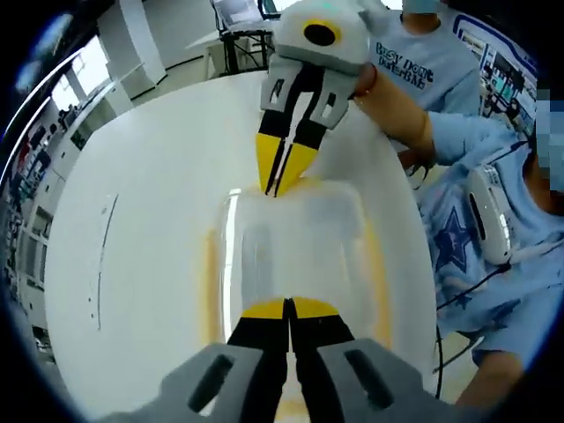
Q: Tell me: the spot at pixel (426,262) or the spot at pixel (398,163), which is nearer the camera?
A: spot at pixel (426,262)
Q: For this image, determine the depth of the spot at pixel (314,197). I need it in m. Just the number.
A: 0.25
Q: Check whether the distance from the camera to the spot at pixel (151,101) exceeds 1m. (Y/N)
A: N
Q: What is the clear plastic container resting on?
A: The white table
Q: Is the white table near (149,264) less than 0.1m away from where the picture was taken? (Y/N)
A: N
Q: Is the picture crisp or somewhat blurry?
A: Somewhat blurry
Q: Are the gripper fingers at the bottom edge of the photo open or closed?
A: Closed, or nearly so
